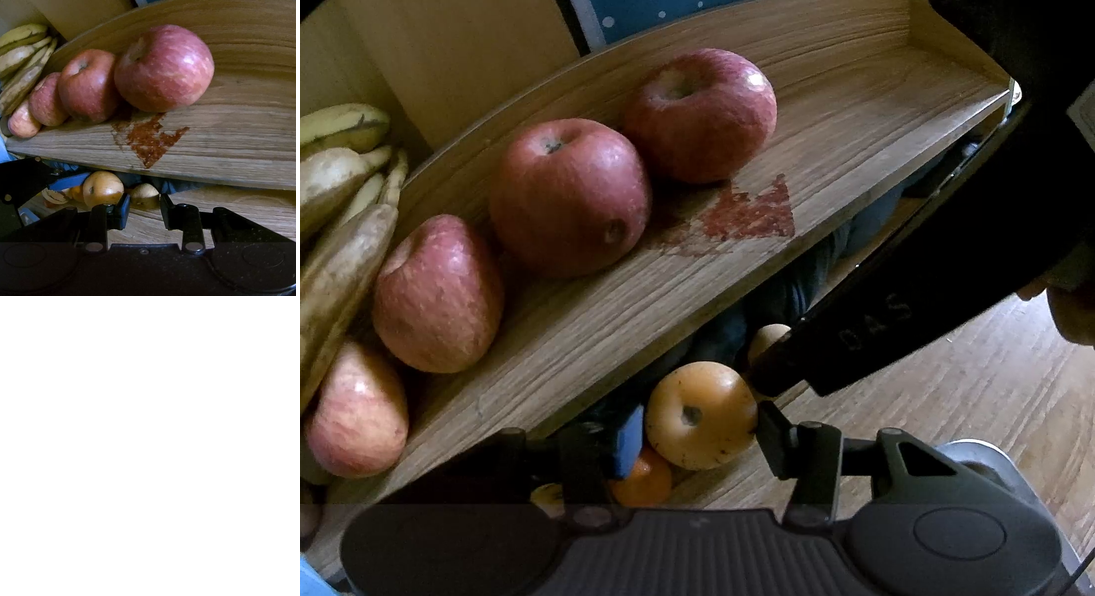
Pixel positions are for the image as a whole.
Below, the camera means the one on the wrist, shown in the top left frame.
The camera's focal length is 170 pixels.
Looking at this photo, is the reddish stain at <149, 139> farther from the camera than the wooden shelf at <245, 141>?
Yes.
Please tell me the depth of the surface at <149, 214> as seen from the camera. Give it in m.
0.167 m.
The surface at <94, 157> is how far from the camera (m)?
0.144 m.
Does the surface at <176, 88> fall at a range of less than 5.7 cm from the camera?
No.
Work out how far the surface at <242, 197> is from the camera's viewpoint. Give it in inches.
5.3 in.
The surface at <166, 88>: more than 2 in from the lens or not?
Yes.
